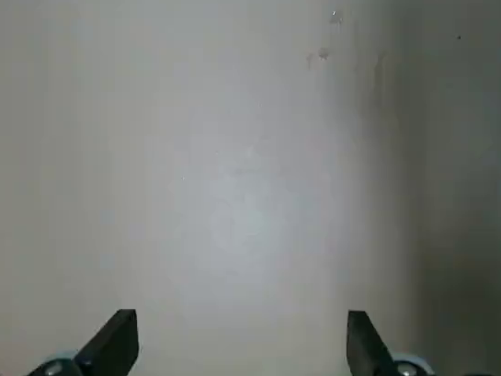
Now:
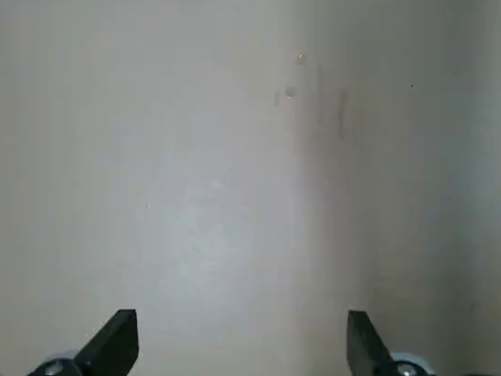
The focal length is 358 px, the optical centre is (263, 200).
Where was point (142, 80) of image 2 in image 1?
[170, 48]
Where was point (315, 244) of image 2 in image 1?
[352, 215]
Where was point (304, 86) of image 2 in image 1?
[340, 47]
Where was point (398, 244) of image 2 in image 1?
[442, 214]
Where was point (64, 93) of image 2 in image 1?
[96, 66]
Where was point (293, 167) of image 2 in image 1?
[329, 135]
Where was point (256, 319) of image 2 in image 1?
[291, 291]
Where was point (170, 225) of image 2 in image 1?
[204, 197]
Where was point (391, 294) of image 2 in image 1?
[433, 267]
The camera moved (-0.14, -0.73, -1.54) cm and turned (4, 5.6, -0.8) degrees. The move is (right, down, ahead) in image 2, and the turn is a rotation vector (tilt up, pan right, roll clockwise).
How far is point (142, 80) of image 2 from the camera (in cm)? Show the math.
Same point in image 1: (170, 48)
Lens distortion: small
Without the rotation = (170, 48) rotated by (-4, -5.6, 0.8) degrees = (137, 71)
Shift in y = 71 - 80 = -9 px, too small to triangulate
Estimated depth ≈ 54.9 cm
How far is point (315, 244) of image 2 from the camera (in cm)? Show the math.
Same point in image 1: (352, 215)
Lens distortion: small
Without the rotation = (352, 215) rotated by (-4, -5.6, 0.8) degrees = (316, 241)
Shift in y = 241 - 244 = -3 px, too small to triangulate
Estimated depth ≈ 58.3 cm
